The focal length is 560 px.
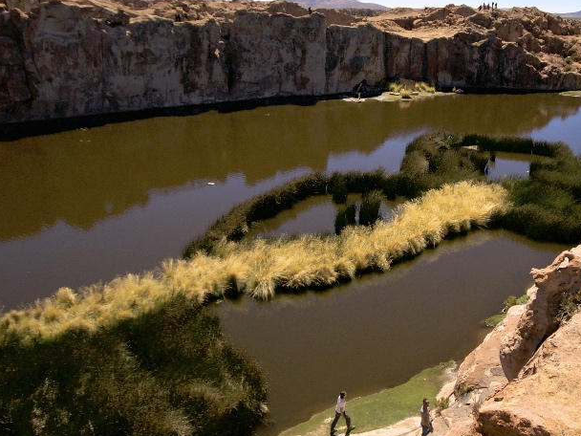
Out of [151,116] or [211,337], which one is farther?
[151,116]

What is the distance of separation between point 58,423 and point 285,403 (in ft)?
13.0

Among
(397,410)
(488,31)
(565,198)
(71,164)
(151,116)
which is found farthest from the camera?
(488,31)

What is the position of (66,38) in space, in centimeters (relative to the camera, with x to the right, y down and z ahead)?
(-1198, -1000, 3409)

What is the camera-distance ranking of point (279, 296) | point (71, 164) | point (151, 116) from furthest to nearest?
point (151, 116), point (71, 164), point (279, 296)

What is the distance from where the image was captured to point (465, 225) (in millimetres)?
19024

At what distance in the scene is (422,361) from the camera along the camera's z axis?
12.7 metres

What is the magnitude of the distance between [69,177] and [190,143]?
707 centimetres

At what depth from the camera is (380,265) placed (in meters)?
16.7

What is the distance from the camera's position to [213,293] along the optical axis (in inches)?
608

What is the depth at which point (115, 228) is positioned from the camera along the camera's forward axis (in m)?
20.7

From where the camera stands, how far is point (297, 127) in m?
34.8

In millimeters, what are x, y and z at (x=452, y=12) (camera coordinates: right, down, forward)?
(16837, -21312, 55141)

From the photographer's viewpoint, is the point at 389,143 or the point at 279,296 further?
the point at 389,143

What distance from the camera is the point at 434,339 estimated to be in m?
13.5

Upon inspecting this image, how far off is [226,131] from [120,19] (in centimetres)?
964

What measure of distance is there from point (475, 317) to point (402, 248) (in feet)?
12.7

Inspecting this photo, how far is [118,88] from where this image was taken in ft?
120

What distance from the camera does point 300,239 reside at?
58.3 feet

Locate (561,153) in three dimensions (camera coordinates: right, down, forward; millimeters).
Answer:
(13391, -3205, 25376)

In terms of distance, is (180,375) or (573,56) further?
(573,56)

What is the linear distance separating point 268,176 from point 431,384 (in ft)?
52.1

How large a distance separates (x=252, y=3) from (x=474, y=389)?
152 ft
